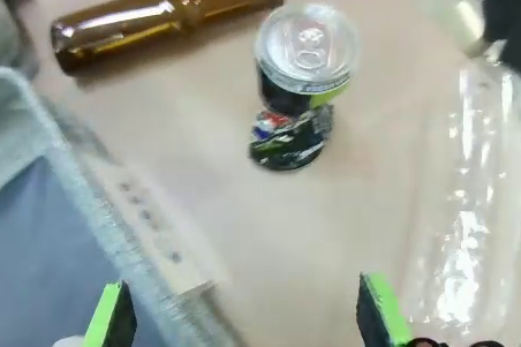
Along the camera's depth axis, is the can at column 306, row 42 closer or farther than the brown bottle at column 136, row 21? Closer
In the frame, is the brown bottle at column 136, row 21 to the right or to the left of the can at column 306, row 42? Left
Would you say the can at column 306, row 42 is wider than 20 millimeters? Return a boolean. True
